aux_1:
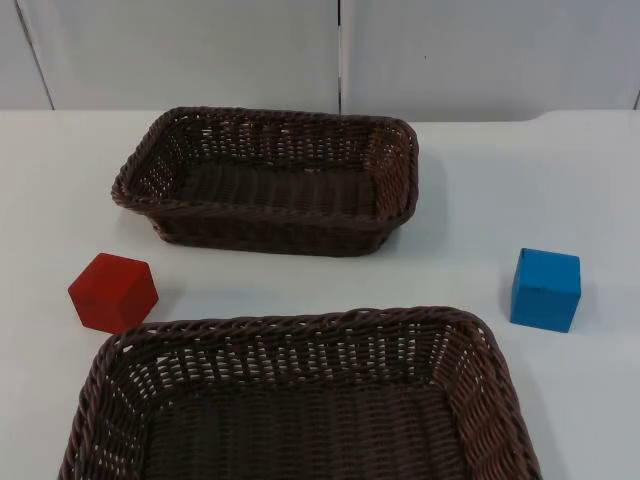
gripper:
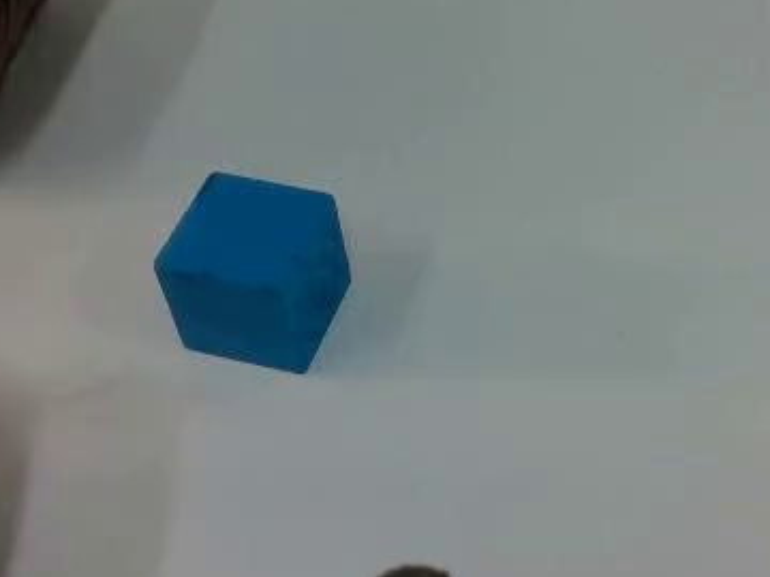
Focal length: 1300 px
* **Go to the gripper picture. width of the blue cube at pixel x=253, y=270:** 0.073m
